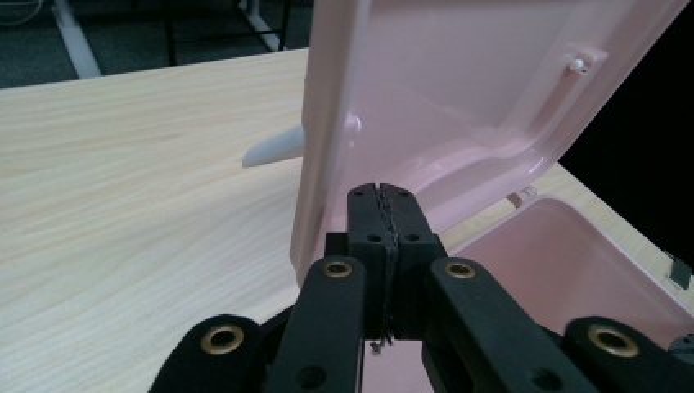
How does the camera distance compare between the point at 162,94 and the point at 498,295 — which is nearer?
the point at 498,295

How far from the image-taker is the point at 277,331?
67 mm

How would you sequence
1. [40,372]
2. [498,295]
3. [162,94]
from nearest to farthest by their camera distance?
1. [498,295]
2. [40,372]
3. [162,94]

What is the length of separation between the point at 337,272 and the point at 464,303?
0.03 meters

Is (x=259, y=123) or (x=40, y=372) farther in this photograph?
(x=259, y=123)

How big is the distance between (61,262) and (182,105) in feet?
0.67

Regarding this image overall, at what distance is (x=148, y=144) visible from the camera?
1.149 feet

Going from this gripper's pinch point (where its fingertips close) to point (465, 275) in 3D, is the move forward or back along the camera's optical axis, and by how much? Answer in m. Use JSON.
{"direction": "back", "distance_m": 0.042}

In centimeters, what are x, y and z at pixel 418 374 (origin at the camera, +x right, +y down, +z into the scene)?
(5.8, 14.1, 27.8)

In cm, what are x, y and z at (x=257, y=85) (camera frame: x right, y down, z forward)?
(-11.1, -14.0, 45.0)

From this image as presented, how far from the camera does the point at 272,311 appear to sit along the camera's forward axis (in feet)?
0.92

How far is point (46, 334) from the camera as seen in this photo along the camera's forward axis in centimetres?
23.4

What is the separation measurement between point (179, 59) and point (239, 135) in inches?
49.06

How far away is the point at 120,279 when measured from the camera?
267 millimetres

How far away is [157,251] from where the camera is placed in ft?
0.94

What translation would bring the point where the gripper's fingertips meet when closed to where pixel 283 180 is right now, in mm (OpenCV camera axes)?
(-74, -22, 254)

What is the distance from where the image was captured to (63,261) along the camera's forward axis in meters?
0.27

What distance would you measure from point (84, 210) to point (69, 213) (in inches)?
0.40

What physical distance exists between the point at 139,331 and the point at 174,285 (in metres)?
0.04

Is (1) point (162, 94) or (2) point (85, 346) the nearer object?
(2) point (85, 346)

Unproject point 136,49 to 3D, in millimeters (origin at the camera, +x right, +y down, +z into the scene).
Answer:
(-822, -575, 1386)

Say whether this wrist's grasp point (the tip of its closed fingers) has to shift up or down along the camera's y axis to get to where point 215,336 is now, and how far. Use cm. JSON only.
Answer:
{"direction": "down", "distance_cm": 1.7}

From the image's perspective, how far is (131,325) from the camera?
0.820 ft

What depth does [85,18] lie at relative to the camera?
1.42 meters

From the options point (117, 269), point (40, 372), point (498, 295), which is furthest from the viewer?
point (117, 269)

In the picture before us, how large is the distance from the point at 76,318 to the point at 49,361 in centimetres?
2.8

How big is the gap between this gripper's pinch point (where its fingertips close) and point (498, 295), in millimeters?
53
